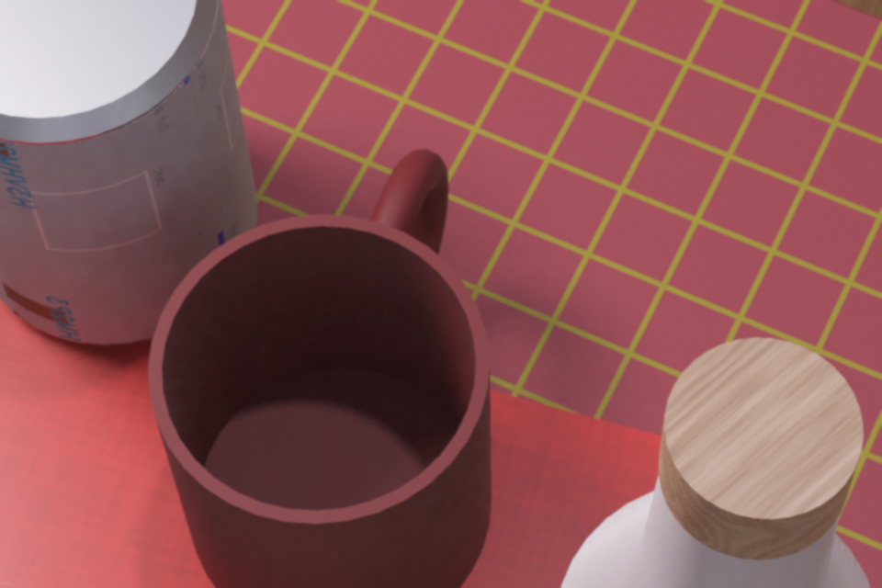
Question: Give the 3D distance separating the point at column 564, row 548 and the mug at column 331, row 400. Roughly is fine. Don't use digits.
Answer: Seventy millimetres

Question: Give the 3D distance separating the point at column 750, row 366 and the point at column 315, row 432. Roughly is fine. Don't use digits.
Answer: Two hundred fifty-eight millimetres

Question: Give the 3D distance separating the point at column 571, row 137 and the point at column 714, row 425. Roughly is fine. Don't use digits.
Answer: Two hundred ninety-nine millimetres

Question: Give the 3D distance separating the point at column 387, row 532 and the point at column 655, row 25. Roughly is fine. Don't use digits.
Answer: One hundred ninety-nine millimetres

